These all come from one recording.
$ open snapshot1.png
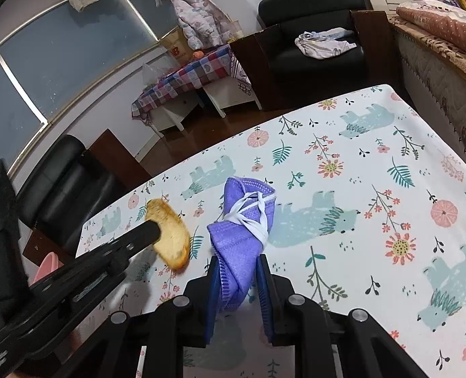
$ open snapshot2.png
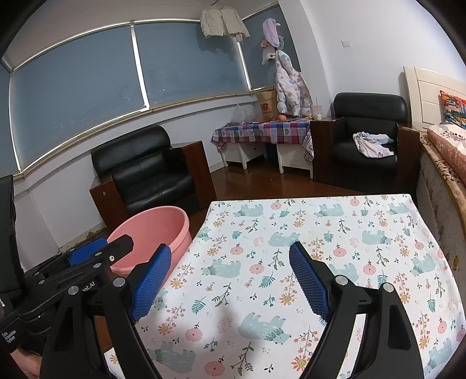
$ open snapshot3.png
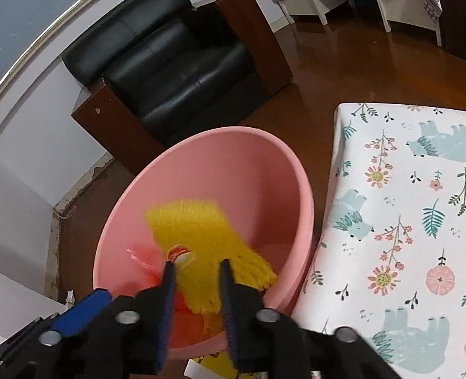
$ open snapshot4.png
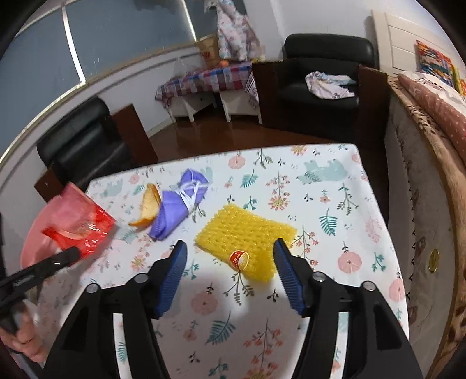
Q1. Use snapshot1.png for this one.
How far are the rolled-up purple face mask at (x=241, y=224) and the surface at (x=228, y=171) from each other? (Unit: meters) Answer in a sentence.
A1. The distance from the rolled-up purple face mask at (x=241, y=224) to the surface at (x=228, y=171) is 0.092 m.

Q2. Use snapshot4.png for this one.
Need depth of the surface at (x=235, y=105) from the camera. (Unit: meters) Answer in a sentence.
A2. The distance from the camera to the surface at (x=235, y=105) is 1.418 m.

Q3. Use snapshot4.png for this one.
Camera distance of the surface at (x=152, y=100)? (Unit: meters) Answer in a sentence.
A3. The camera sees the surface at (x=152, y=100) at a depth of 1.712 m.

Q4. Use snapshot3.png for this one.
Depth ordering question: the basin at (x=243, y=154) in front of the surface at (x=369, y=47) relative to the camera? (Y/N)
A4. Y

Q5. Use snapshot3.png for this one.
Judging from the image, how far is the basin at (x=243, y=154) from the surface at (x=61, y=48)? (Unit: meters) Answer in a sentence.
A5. From the basin at (x=243, y=154) to the surface at (x=61, y=48) it is 1.525 m.

